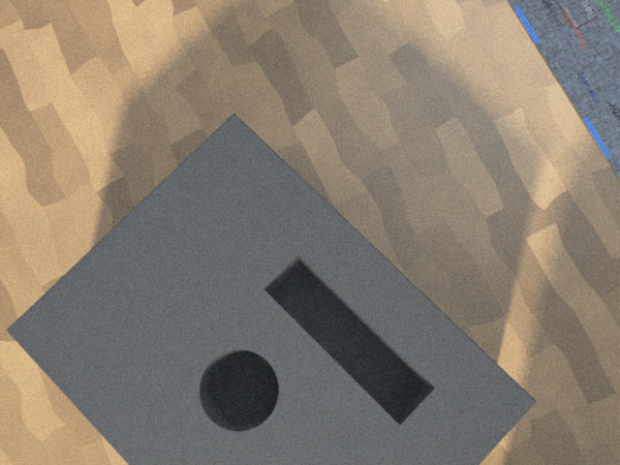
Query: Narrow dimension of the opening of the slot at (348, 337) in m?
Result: 0.019 m
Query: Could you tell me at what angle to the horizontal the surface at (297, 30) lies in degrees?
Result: 0°
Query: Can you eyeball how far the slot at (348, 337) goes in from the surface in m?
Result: 0.023 m
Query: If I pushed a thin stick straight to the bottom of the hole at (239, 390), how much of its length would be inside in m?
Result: 0.029 m
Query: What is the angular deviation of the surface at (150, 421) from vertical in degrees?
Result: 90°
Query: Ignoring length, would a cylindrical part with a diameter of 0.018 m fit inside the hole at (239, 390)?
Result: yes
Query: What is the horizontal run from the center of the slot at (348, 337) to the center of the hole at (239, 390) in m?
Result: 0.045 m
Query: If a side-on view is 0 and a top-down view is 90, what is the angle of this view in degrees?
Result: 79°
